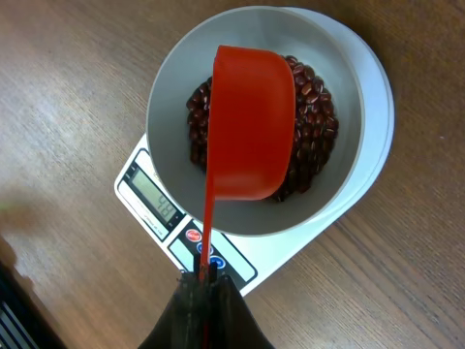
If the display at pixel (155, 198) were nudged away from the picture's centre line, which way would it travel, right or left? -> left
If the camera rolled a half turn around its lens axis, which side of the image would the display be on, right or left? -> right
